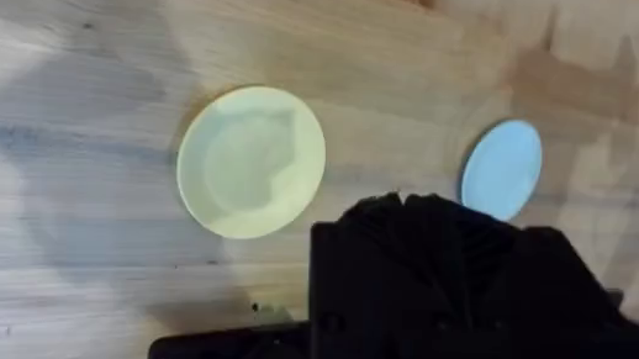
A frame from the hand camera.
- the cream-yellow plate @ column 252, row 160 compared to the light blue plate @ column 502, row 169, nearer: the cream-yellow plate
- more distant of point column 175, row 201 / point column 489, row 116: point column 489, row 116
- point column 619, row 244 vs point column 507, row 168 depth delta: 19 centimeters
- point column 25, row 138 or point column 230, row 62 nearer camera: point column 25, row 138
